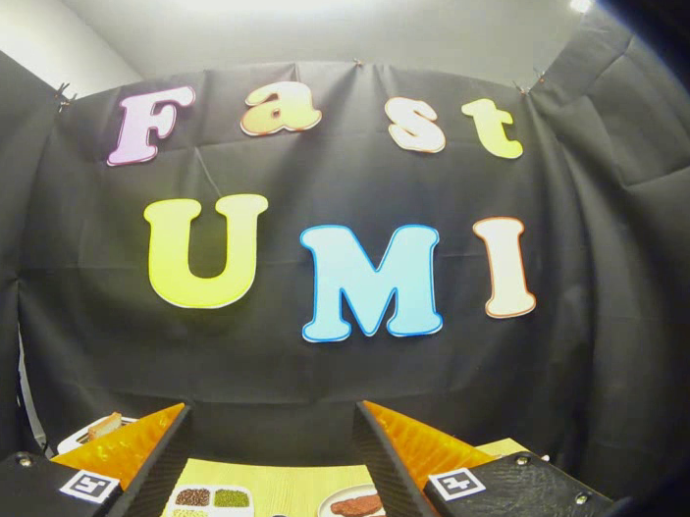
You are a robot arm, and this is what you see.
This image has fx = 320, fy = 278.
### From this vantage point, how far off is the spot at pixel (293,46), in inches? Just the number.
62.3

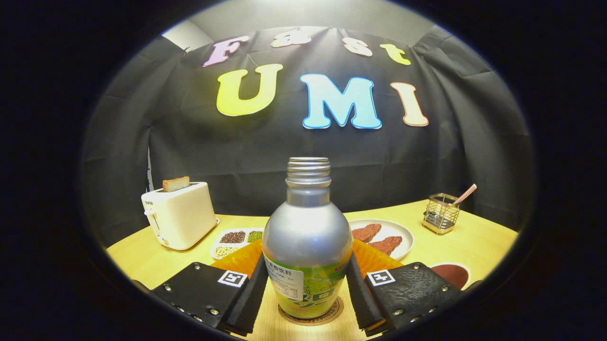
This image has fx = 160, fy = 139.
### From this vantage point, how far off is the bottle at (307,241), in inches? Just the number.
3.3

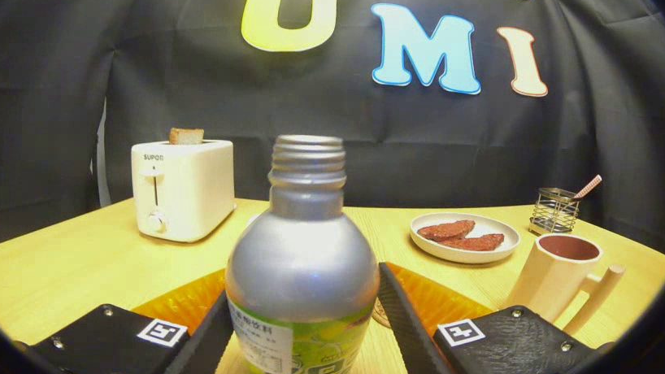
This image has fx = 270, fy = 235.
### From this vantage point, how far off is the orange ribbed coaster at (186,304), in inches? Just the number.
3.9

